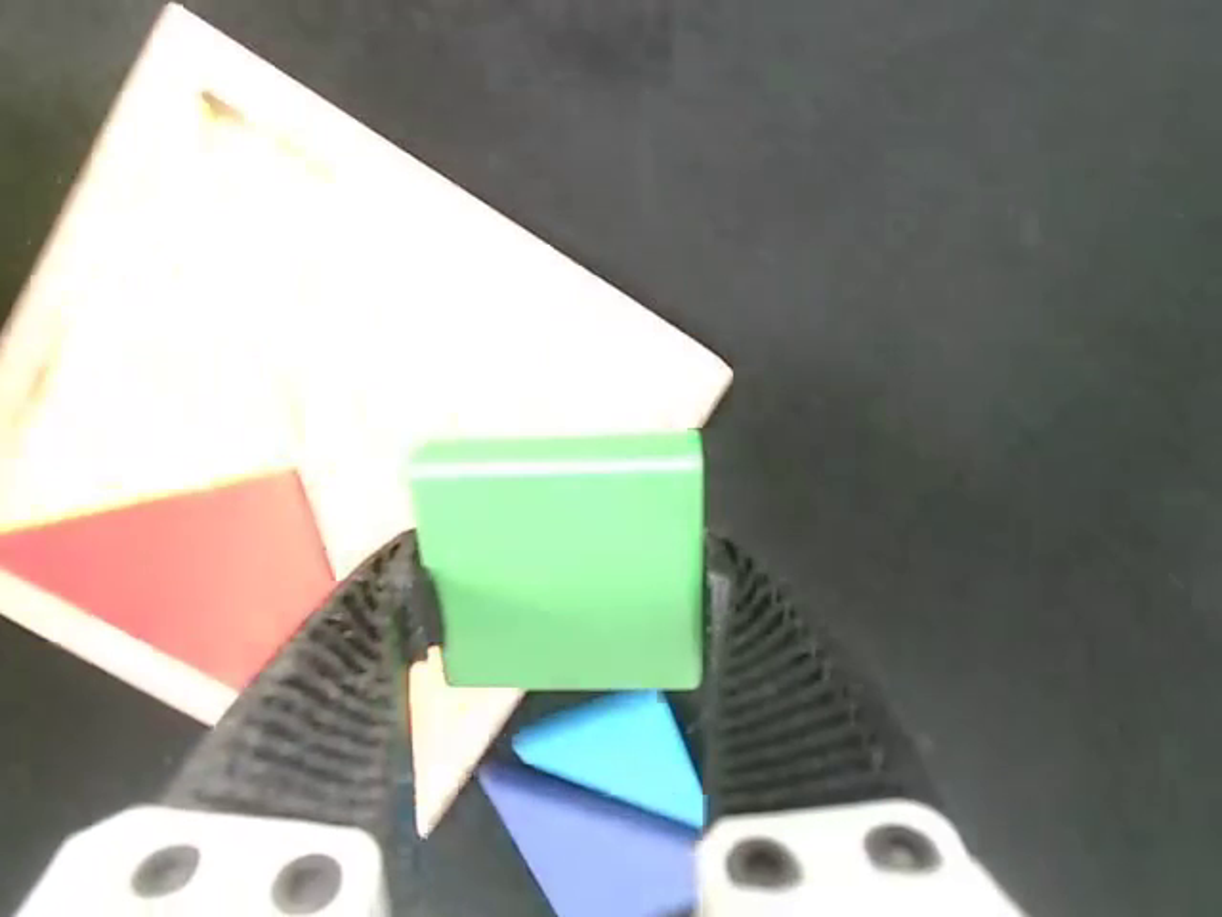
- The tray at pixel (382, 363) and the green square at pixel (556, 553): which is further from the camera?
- The tray
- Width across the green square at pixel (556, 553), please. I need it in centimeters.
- 3.8 centimeters
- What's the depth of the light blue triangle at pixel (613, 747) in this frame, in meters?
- 0.186 meters
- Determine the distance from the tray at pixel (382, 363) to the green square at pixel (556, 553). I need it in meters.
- 0.074 meters
